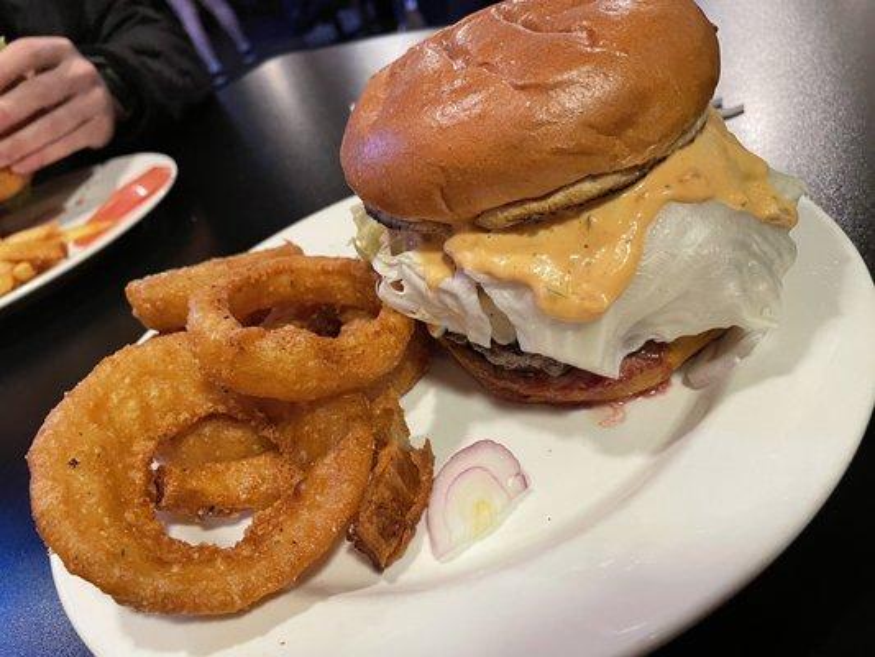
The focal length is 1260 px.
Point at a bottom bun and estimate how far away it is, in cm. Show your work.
Position in the image: (581, 381)
Edge pixels: (480, 381), (723, 332)
Size in pixels = sqrt((723 - 480)^2 + (381 - 332)^2) = 248 px
Actual size ≈ 7.6 cm
Depth = focal length * actual size / size in pixels = 1260 * 7.6 / 248 = 38.6 cm
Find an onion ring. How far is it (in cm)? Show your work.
Position in the image: (123, 509)
Edge pixels: (35, 441), (330, 546)
Size in pixels = sqrt((330 - 35)^2 + (546 - 441)^2) = 313 px
Actual size ≈ 9.1 cm
Depth = focal length * actual size / size in pixels = 1260 * 9.1 / 313 = 36.6 cm
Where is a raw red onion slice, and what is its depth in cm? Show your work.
Position in the image: (471, 496)
Edge pixels: (434, 554), (506, 447)
Size in pixels = sqrt((506 - 434)^2 + (554 - 447)^2) = 129 px
Actual size ≈ 3.9 cm
Depth = focal length * actual size / size in pixels = 1260 * 3.9 / 129 = 38.1 cm
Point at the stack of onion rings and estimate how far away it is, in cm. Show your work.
Position in the image: (238, 436)
Edge pixels: (51, 547), (412, 327)
Size in pixels = sqrt((412 - 51)^2 + (547 - 327)^2) = 423 px
Actual size ≈ 13.0 cm
Depth = focal length * actual size / size in pixels = 1260 * 13.0 / 423 = 38.7 cm
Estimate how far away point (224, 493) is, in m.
0.386
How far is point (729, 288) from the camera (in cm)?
36.5
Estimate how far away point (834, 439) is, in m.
0.329
